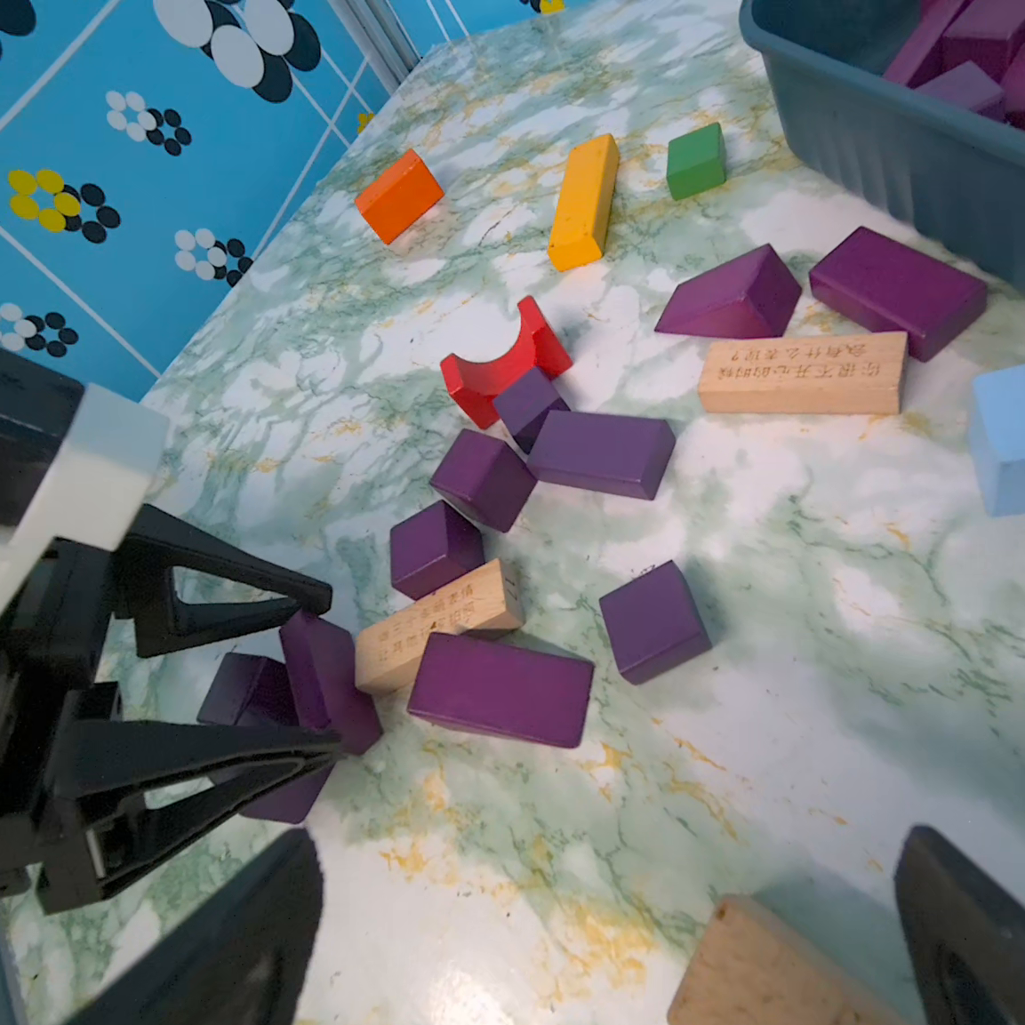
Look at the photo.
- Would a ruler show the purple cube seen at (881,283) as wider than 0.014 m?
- yes
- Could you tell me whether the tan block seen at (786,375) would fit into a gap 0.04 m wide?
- yes
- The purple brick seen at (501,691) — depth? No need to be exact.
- about 0.23 m
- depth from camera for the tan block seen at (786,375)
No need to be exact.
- about 0.24 m
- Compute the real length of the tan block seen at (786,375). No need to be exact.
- about 0.08 m
